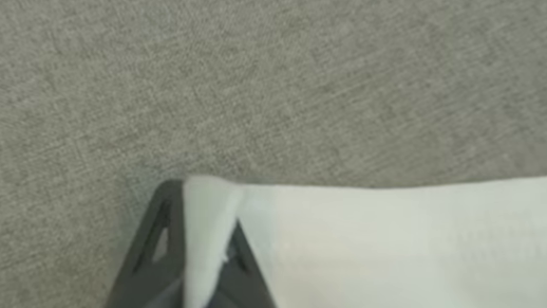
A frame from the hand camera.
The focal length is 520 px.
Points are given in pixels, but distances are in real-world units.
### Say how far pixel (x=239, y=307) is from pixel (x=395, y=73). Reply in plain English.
Pixel (x=239, y=307) and pixel (x=395, y=73) are 3.2 inches apart.

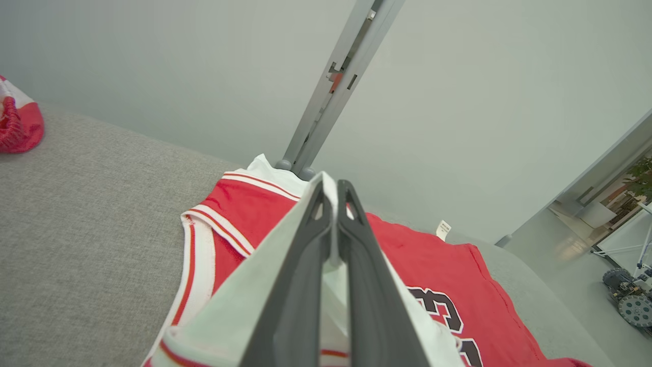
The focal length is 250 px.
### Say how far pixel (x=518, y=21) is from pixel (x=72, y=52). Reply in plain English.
Pixel (x=518, y=21) and pixel (x=72, y=52) are 35.7 inches apart.

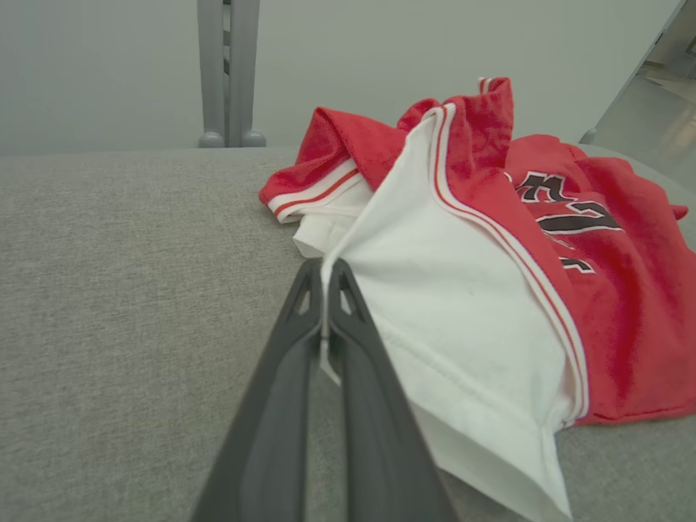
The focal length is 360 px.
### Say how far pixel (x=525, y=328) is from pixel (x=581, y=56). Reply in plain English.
Pixel (x=525, y=328) and pixel (x=581, y=56) are 35.7 inches apart.

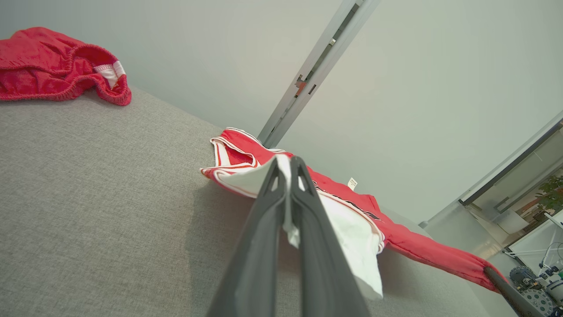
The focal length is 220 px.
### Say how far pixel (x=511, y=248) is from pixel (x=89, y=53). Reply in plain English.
Pixel (x=511, y=248) and pixel (x=89, y=53) are 172.3 inches apart.

